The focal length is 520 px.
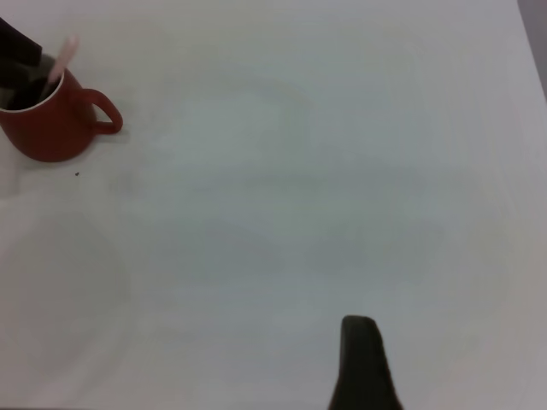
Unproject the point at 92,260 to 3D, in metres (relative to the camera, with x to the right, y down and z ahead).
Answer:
(-0.129, 0.038, 0.382)

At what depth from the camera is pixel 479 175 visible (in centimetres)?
40.5

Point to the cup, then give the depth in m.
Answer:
(46, 128), 0.389 m

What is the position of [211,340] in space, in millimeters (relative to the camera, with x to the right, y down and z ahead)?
(-39, 89, 352)

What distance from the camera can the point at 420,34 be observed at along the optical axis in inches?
18.57

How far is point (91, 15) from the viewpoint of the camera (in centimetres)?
49.2

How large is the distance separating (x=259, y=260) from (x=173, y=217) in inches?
2.95

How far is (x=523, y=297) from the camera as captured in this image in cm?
36.0

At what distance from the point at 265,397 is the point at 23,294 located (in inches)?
7.31

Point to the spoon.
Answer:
(63, 56)

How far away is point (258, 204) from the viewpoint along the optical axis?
1.306 ft

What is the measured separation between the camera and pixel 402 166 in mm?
410

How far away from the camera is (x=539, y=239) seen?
0.380m

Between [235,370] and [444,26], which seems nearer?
[235,370]

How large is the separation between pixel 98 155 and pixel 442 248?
277 mm

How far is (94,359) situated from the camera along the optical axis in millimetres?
349

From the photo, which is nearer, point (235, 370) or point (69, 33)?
point (235, 370)

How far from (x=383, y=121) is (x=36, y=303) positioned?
0.981 ft
